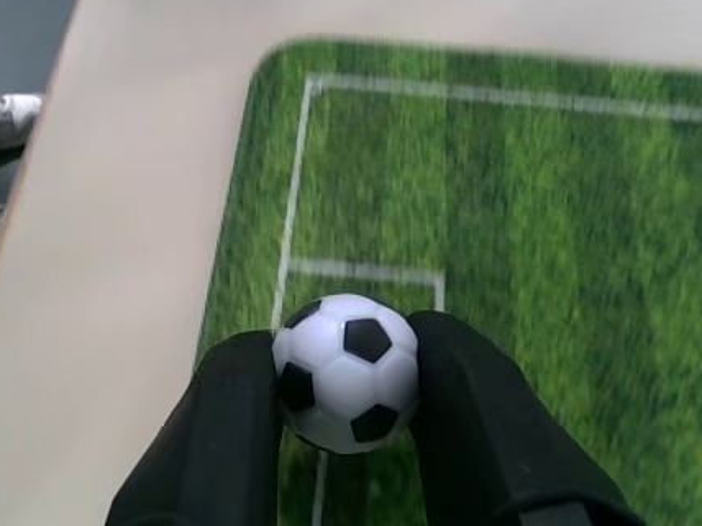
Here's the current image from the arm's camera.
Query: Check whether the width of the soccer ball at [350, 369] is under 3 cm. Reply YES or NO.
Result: YES
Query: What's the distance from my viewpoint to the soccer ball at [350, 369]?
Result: The soccer ball at [350, 369] sits about 8.3 cm away.
